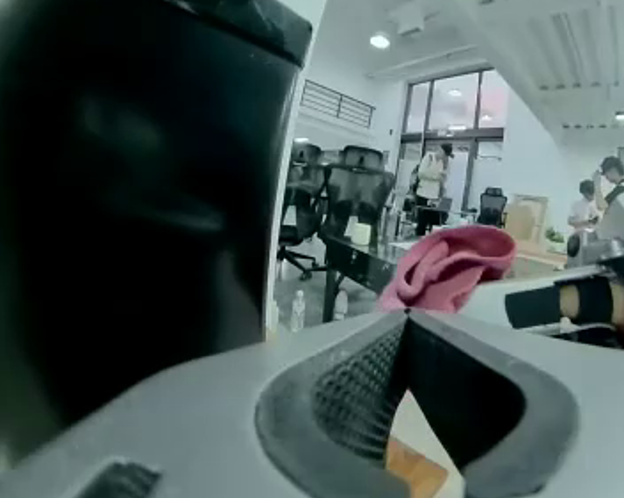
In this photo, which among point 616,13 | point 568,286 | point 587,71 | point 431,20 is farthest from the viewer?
point 431,20

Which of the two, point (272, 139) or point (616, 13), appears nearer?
point (272, 139)

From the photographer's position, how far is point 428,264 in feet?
0.493

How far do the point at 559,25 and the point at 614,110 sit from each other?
6.736 ft

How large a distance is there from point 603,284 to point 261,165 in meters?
0.206

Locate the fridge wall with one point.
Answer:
(43, 142)

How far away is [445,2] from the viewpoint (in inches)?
50.86

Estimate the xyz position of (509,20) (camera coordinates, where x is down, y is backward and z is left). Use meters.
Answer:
(-1.851, -1.246, -1.514)

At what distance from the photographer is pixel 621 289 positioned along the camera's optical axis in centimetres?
8.4

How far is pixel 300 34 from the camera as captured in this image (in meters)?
0.134

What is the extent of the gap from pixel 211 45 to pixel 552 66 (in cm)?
370.0

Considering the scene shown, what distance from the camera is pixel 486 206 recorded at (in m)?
3.955

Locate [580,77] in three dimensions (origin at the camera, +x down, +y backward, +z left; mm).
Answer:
(-1955, -1668, -3127)

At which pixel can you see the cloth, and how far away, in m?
[451, 261], 0.140 m

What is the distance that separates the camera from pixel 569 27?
42.50 inches

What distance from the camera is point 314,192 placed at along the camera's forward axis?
2.274m

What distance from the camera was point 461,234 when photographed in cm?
15.0

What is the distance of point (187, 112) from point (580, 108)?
4.779m

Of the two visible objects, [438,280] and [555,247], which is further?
[555,247]
